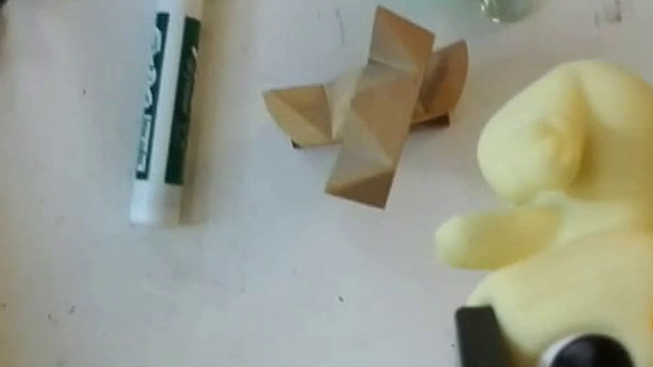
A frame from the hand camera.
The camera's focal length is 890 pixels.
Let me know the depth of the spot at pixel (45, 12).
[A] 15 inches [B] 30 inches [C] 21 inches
[A]
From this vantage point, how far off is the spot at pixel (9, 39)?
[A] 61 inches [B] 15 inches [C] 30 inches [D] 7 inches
[B]
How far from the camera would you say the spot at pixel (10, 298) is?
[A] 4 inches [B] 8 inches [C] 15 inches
[C]
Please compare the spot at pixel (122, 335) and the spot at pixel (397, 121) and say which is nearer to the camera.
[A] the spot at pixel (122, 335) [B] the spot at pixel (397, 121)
[B]
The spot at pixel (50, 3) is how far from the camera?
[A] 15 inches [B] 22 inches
[A]
